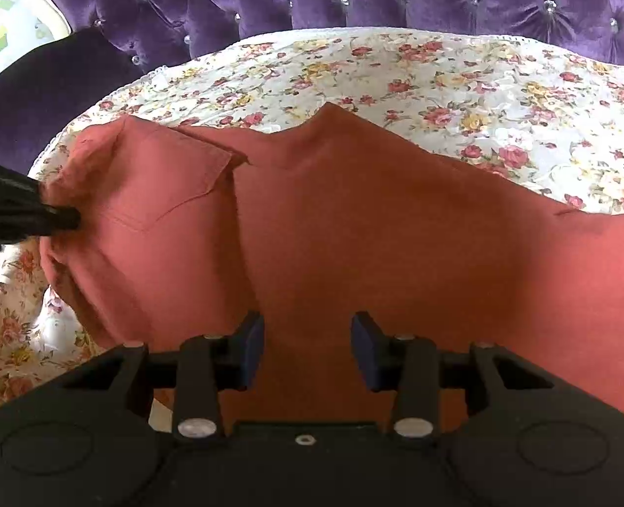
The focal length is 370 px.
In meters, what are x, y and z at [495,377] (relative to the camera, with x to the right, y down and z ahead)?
(0.041, 0.028, 0.071)

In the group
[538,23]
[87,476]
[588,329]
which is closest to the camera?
[87,476]

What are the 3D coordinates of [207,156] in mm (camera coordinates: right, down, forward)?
(-76, -70, 254)

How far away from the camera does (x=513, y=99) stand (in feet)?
0.899

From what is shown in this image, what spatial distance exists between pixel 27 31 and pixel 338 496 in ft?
3.092

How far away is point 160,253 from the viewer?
0.728 ft

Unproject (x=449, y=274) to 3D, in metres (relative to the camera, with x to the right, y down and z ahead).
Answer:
(0.073, 0.012, 0.186)

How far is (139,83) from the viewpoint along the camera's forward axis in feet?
1.759

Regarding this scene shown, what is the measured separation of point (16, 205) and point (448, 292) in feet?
0.878

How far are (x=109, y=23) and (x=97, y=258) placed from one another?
1.808ft

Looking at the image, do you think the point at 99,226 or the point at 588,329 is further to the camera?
the point at 99,226

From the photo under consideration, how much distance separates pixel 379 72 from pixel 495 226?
0.779ft

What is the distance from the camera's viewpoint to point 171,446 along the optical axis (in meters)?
0.052

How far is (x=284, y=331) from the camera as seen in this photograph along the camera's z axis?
193 mm

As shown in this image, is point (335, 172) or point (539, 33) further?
point (539, 33)

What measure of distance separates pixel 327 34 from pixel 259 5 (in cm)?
14.9

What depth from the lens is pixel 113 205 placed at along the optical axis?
0.248 meters

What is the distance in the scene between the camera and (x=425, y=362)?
8.2 cm

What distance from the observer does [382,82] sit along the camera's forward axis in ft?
1.104

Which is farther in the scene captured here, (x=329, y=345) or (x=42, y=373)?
(x=42, y=373)

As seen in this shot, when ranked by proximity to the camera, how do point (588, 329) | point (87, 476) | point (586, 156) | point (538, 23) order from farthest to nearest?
point (538, 23), point (586, 156), point (588, 329), point (87, 476)

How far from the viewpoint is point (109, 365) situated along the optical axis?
0.256 ft

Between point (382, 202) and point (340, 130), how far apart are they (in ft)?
0.241
